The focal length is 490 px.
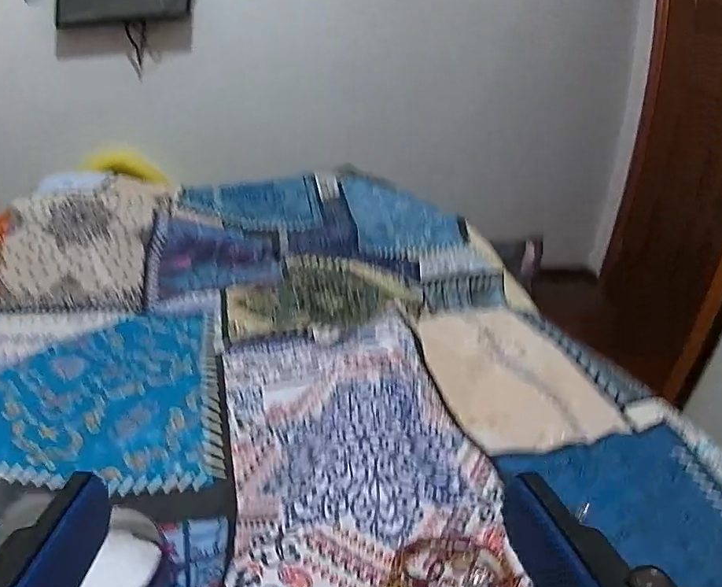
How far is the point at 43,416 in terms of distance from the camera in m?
0.29

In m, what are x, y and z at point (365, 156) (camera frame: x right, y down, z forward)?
(0.021, -0.476, 1.637)

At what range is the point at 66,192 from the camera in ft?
2.04

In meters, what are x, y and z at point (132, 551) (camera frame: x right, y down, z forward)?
(-0.118, 0.134, 0.206)

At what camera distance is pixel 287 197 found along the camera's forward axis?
0.89 m

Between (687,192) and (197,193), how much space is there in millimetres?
1846

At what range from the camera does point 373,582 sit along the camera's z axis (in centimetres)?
20.2

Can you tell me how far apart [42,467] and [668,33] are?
7.978 feet

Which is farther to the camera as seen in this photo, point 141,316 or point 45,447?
point 141,316

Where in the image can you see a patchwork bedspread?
(117, 401)

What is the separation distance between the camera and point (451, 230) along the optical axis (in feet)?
2.79

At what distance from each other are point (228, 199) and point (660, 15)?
2093mm

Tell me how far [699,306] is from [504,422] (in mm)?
1750

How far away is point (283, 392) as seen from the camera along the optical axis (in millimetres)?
365

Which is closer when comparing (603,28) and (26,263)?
(26,263)

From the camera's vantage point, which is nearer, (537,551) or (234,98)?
(537,551)

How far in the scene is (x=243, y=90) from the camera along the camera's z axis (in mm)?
1385

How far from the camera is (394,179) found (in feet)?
5.63
